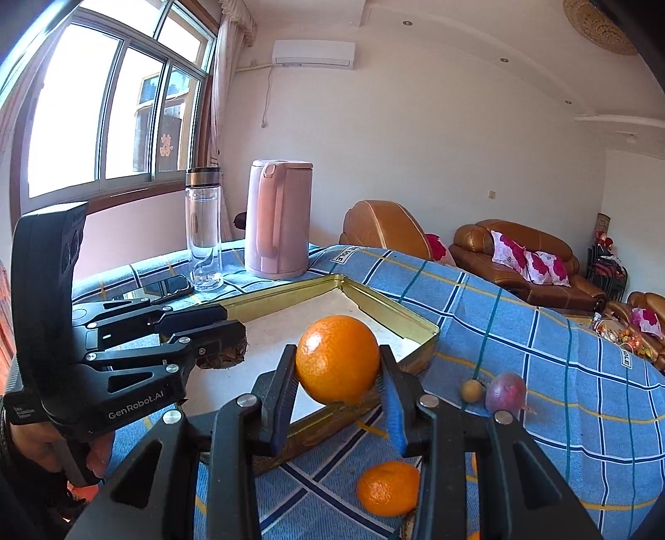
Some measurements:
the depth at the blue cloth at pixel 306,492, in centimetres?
14.3 cm.
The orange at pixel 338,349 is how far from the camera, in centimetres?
9.3 cm.
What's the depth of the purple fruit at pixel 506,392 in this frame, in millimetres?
201 mm.
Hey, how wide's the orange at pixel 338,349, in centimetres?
3.3 cm.
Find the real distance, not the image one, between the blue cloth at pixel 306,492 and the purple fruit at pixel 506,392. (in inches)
8.3 in.
